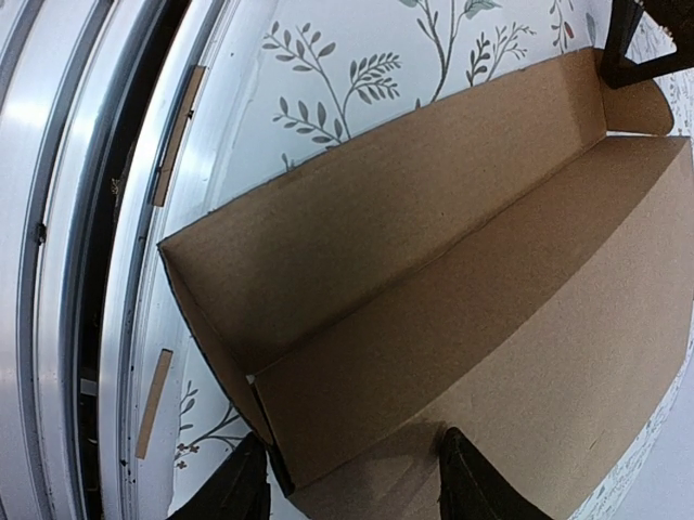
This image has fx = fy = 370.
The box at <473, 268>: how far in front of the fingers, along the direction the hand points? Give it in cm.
5.8 cm
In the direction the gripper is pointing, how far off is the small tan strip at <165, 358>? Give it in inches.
1.7 in
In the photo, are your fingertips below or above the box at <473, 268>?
below
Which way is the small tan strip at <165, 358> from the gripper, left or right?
left
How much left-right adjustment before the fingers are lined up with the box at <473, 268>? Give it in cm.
4.6 cm right
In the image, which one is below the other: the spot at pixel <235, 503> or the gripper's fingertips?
the spot at pixel <235, 503>
